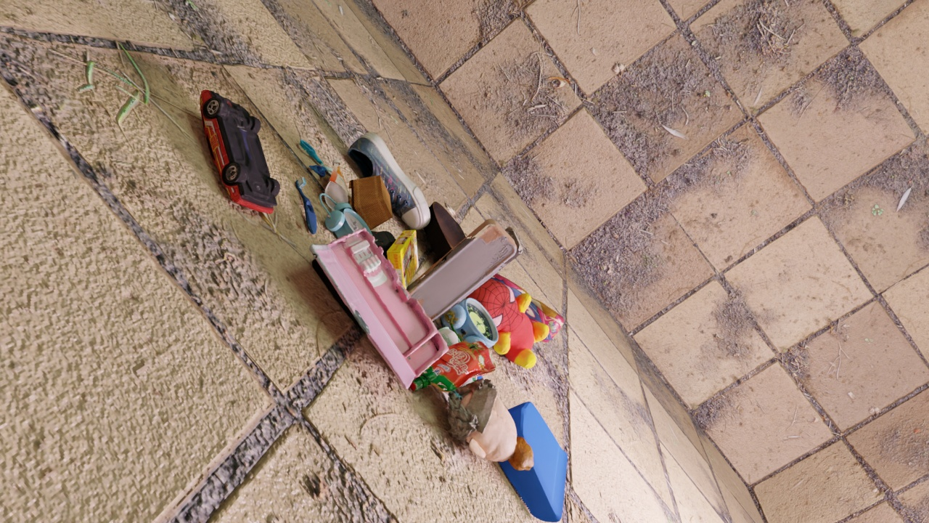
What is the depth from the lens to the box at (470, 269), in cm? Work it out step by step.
Edge pixels: (421, 306), (512, 230)
True size across the line of sight ≈ 20.8 cm
Size in pixels = sqrt((512 - 421)^2 + (306 - 230)^2) = 119 px
Focal length ≈ 670 px
Distance = focal length * true size / size in pixels = 670 * 20.8 / 119 = 117.1 cm
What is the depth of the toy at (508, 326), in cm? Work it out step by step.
Edge pixels: (487, 280), (535, 364)
True size across the line of sight ≈ 20.4 cm
Size in pixels = sqrt((535 - 487)^2 + (364 - 280)^2) = 97 px
Distance = focal length * true size / size in pixels = 670 * 20.4 / 97 = 140.9 cm
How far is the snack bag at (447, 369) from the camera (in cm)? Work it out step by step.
Edge pixels: (410, 388), (489, 350)
True size across the line of sight ≈ 13.5 cm
Size in pixels = sqrt((489 - 410)^2 + (388 - 350)^2) = 88 px
Distance = focal length * true size / size in pixels = 670 * 13.5 / 88 = 102.8 cm
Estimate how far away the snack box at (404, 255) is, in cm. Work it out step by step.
Edge pixels: (401, 233), (406, 287)
True size across the line of sight ≈ 9.8 cm
Size in pixels = sqrt((406 - 401)^2 + (287 - 233)^2) = 54 px
Distance = focal length * true size / size in pixels = 670 * 9.8 / 54 = 121.6 cm
